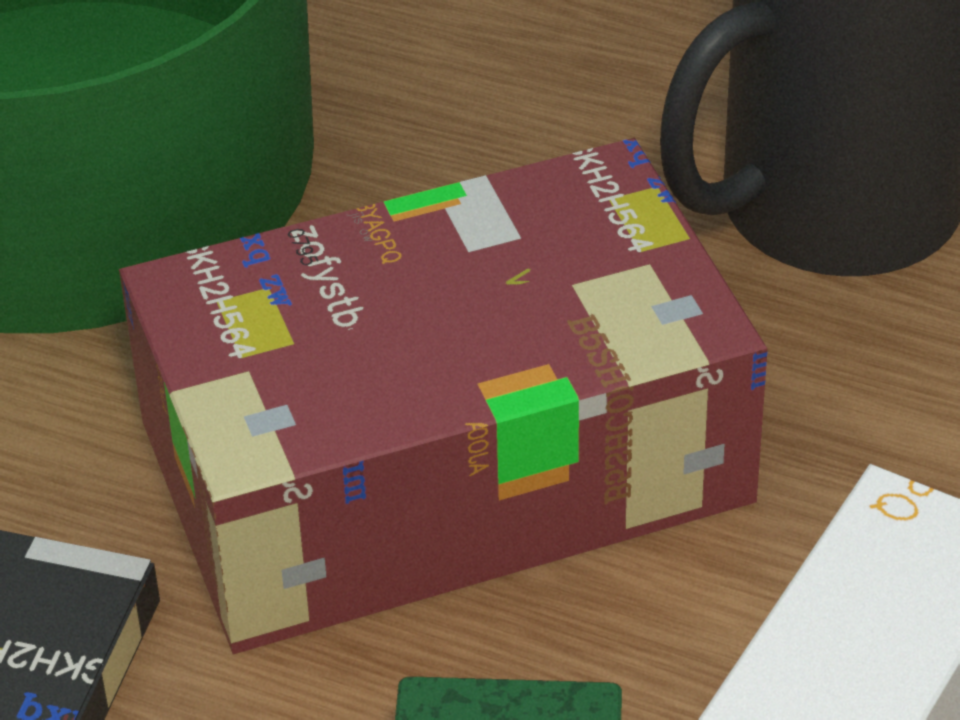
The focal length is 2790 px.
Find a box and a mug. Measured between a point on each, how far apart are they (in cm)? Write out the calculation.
Box: at (443, 390), depth: about 74.8 cm
Mug: at (828, 130), depth: about 83.0 cm
Offset across the image: about 13.7 cm
Depth offset = 83.0 - 74.8 = 8.2 cm
Distance = sqrt(offset across the image^2 + depth offset^2) = sqrt(13.7^2 + 8.2^2) = 16.0 cm
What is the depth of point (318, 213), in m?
0.895
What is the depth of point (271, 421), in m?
0.741
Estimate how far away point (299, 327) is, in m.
0.766
